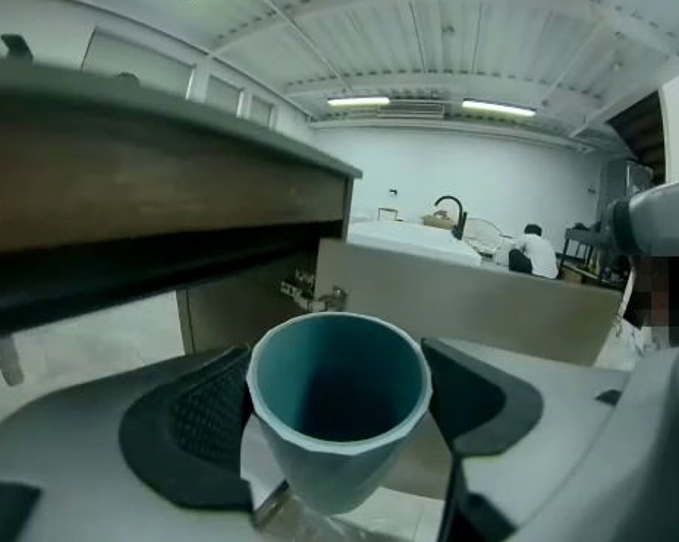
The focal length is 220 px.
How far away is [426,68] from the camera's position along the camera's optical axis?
2.28m

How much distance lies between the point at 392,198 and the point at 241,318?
4.75 metres

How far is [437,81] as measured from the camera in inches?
94.26

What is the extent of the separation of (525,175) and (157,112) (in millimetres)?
5380

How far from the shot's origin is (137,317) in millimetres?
957

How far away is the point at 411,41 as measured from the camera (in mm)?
1790

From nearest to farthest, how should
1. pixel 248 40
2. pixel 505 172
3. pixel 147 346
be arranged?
pixel 147 346, pixel 248 40, pixel 505 172

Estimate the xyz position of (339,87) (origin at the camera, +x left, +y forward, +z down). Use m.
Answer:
(-0.018, 2.971, -3.094)

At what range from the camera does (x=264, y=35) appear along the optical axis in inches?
69.15

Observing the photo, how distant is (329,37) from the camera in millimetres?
1886

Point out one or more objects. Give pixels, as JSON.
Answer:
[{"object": "teal cup", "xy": [338, 454]}]

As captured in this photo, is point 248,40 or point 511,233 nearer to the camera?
point 248,40

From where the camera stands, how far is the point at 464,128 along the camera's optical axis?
3375mm

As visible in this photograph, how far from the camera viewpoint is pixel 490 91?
7.549 ft

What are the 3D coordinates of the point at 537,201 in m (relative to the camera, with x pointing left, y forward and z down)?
(-3.994, 3.443, -1.252)

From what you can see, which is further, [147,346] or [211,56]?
[211,56]

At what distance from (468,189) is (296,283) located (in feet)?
15.87

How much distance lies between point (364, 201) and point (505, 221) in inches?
120.80
